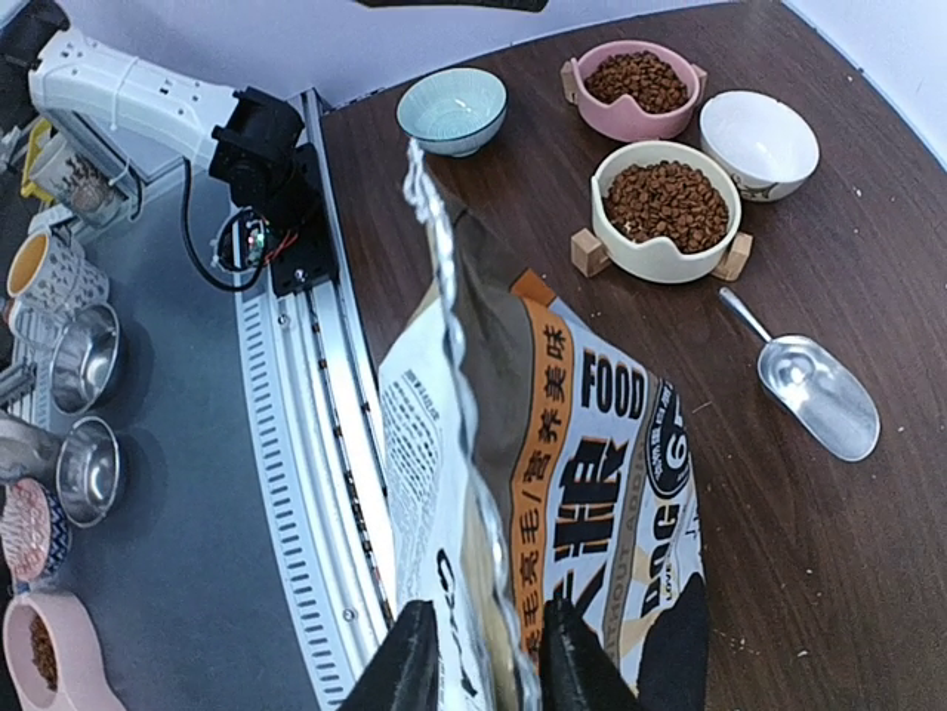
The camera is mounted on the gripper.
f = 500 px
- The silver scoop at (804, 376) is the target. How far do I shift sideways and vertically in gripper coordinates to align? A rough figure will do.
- 25 centimeters to the right and 6 centimeters down
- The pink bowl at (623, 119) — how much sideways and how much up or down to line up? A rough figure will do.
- 13 centimeters to the right and 12 centimeters up
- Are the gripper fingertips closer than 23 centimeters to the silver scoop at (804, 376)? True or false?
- false
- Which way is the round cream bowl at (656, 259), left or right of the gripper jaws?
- right
